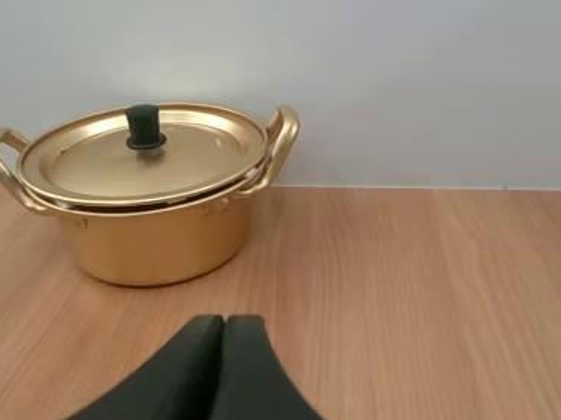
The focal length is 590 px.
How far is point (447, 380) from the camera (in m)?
0.30
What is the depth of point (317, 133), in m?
0.48
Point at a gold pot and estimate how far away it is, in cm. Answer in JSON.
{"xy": [153, 210], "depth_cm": 33.8}
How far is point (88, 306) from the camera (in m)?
0.37
